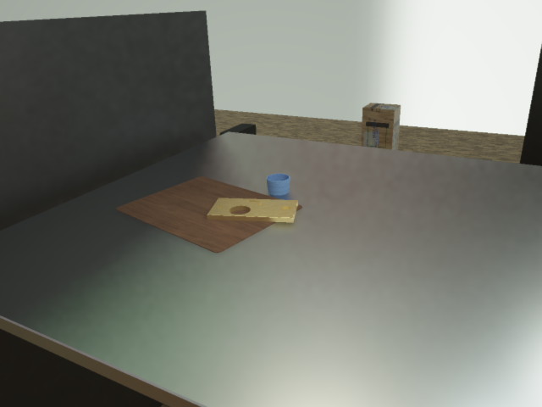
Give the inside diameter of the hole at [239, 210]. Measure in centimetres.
4.7 cm
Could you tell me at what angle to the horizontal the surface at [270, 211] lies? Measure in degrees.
0 degrees
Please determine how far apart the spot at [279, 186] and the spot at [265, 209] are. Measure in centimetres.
11.0 cm
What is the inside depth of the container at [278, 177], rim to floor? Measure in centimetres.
3.3 cm
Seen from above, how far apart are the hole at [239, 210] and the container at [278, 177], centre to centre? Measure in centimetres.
15.9 cm
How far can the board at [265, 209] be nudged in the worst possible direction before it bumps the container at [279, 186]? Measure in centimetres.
5.4 cm
